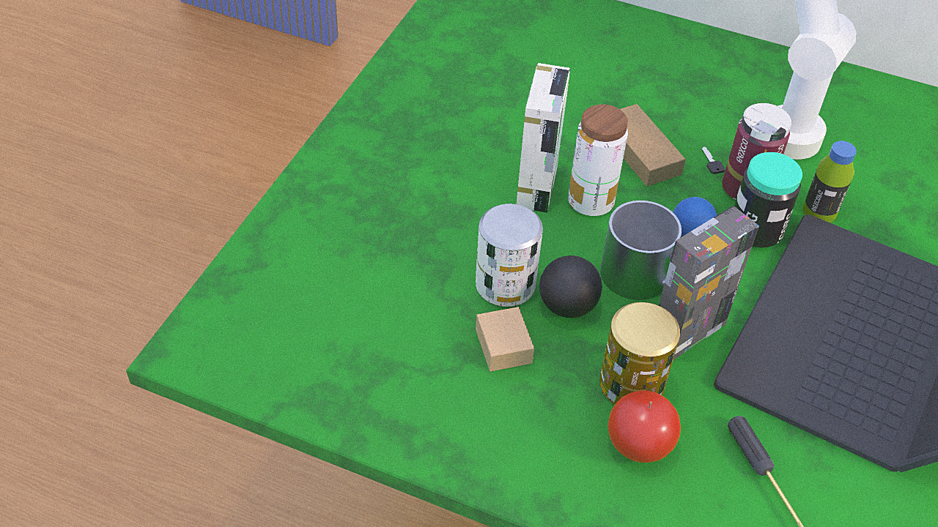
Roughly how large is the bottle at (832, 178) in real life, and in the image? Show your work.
Physical size ≈ 10.9 cm
Opposite edges: (817, 218), (846, 142)
Apparent size = √((846 − 817)² + (218 − 142)²) = 81 px
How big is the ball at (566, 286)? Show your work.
Physical size ≈ 7.2 cm
Opposite edges: (539, 286), (602, 286)
Apparent size = 602 − 539 = 63 px
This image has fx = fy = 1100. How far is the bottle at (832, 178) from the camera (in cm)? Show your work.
Distance from the camera = focal length × physical size / apparent size = 1100 × 10.9 / 81 = 148.0 cm
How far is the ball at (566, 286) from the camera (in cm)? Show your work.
Distance from the camera = focal length × physical size / apparent size = 1100 × 7.2 / 63 = 125.7 cm
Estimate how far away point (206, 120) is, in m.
2.64
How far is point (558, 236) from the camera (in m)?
1.42
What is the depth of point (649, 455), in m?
1.16
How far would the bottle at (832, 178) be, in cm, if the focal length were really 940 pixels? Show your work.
Distance from the camera = focal length × physical size / apparent size = 940 × 10.9 / 81 = 126.5 cm
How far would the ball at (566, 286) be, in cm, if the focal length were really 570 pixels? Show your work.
Distance from the camera = focal length × physical size / apparent size = 570 × 7.2 / 63 = 65.1 cm
